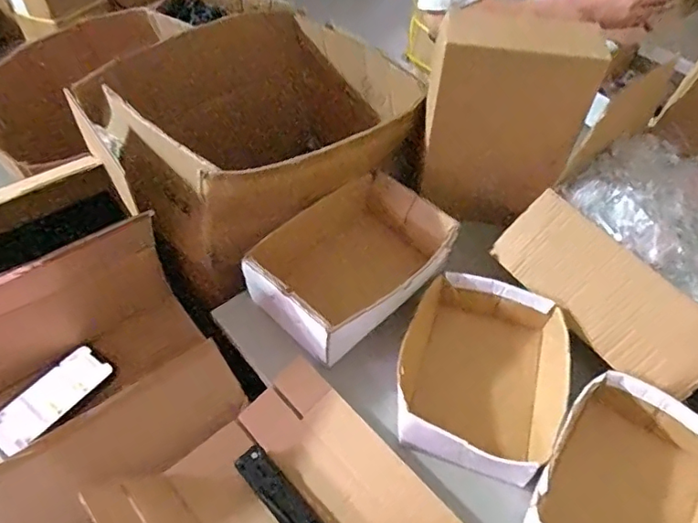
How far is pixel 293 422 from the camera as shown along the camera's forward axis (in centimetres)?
64.7

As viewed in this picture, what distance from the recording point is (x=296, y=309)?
671mm

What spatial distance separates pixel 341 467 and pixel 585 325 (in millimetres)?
359

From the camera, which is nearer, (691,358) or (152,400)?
(691,358)

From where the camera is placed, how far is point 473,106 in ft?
2.481

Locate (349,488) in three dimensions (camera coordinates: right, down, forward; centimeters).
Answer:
(0.1, 25.9, 60.8)

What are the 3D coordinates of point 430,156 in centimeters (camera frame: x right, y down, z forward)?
(12.4, -15.9, 81.1)

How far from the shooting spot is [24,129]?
1.438 metres

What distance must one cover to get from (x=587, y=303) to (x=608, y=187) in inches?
6.75

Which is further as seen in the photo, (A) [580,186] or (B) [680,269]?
(A) [580,186]

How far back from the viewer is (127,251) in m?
0.680

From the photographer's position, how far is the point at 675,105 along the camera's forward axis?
83.0cm

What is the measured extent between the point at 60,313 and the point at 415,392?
0.477m

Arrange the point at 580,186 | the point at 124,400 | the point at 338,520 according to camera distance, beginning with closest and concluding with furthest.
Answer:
the point at 338,520, the point at 124,400, the point at 580,186

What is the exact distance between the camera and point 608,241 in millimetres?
685

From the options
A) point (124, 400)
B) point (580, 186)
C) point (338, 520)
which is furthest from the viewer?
point (580, 186)

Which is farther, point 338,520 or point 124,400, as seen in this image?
point 124,400

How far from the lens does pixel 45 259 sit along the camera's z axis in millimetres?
601

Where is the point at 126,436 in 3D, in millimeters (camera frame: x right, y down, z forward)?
(-283, 223, 680)

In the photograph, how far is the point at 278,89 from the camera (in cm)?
104.2

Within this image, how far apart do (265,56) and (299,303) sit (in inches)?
21.15

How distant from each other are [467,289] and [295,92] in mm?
560

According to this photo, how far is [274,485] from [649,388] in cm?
45.2
